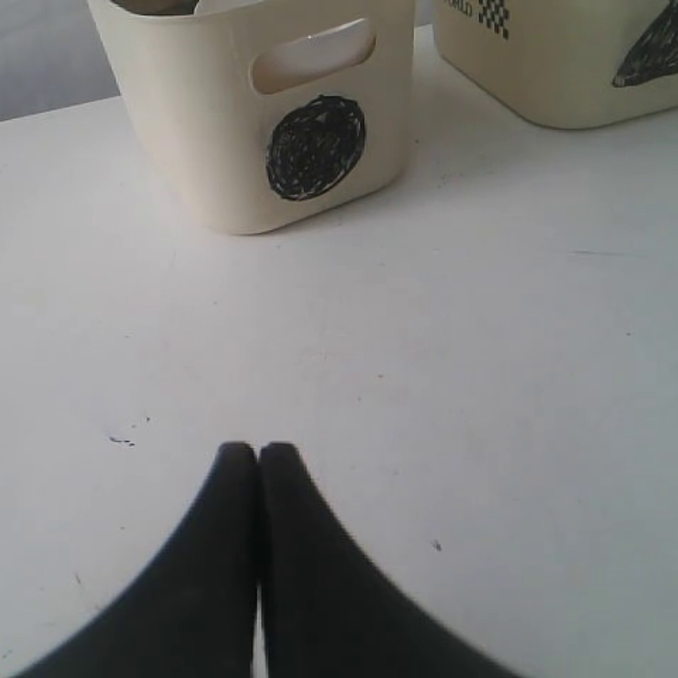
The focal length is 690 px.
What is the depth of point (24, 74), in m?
0.724
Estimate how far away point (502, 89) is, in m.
0.520
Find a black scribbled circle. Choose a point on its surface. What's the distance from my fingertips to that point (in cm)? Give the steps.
Where the fingertips would meet: pixel (257, 492), depth ≈ 12.0 cm
Black scribbled circle: pixel (317, 144), depth ≈ 41.9 cm
Ahead = object depth - fingertip depth = 41.9 - 12.0 = 29.9 cm
Right of the fingertips ≈ 4.0 cm
Down from the fingertips ≈ -13.0 cm
Total distance = √(ahead² + right² + down²) = √(29.9² + 4.0² + (-13.0)²) = 32.8 cm
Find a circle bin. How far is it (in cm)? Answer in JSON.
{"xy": [264, 147], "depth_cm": 40.7}
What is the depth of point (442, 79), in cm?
59.6
